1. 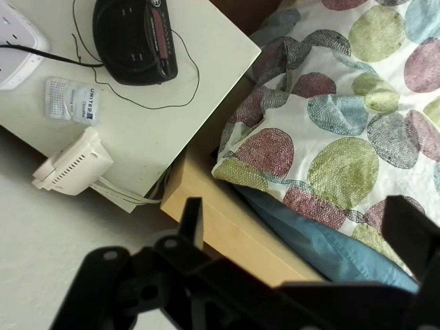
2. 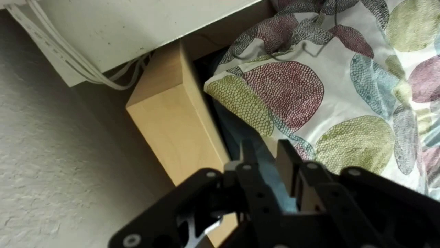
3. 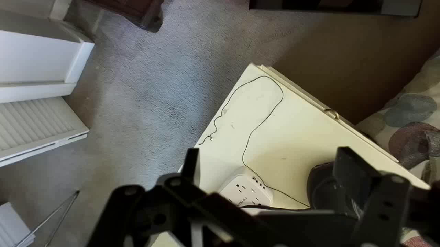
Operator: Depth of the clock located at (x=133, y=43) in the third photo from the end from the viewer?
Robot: around 18.8 inches
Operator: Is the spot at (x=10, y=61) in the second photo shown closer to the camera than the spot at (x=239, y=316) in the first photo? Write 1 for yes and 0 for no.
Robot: 0
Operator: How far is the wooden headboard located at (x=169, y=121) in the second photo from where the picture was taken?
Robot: around 8.1 inches
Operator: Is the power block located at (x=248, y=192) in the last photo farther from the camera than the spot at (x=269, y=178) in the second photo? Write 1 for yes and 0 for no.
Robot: 1
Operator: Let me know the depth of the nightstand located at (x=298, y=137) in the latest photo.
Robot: around 20.6 inches
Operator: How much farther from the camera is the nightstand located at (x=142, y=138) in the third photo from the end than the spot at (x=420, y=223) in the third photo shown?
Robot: 17.4 inches
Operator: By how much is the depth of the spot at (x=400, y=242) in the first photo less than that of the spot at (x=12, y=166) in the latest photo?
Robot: 59.8 inches
